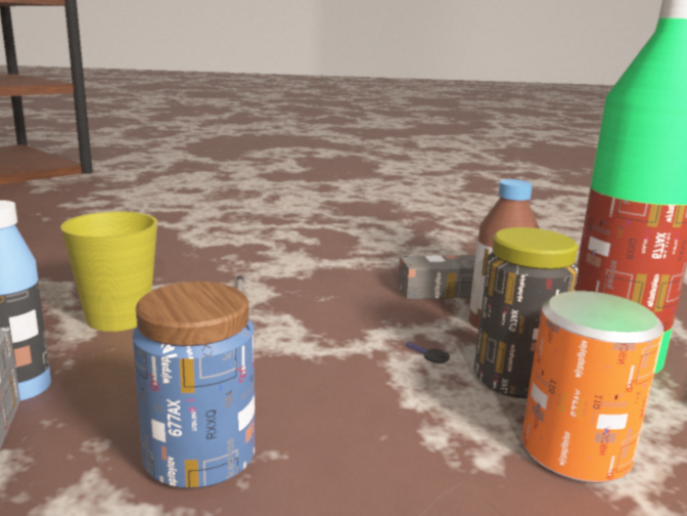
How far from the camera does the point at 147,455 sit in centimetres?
39.7

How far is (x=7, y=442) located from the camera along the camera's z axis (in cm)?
43.4

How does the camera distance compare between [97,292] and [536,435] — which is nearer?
[536,435]

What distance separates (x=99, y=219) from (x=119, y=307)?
98 mm

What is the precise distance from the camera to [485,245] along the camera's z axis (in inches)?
24.08

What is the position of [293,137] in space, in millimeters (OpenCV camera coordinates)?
(-139, -337, 1767)

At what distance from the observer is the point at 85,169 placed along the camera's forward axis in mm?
1231

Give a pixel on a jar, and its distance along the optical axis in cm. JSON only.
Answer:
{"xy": [194, 383], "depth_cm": 36.8}

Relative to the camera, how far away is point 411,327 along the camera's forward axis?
63.7 cm

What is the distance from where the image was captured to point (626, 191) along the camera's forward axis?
51.9 centimetres

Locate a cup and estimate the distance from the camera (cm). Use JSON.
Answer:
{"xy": [111, 265], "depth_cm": 57.0}

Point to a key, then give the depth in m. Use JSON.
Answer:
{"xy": [430, 353], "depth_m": 0.578}

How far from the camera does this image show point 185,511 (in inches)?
14.95

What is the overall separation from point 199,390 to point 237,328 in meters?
0.042

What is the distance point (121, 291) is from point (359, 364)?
0.231 m

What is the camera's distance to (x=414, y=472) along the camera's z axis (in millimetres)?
424

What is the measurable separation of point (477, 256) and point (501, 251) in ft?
0.439

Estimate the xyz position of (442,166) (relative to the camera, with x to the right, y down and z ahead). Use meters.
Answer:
(0.225, -0.209, 1.449)
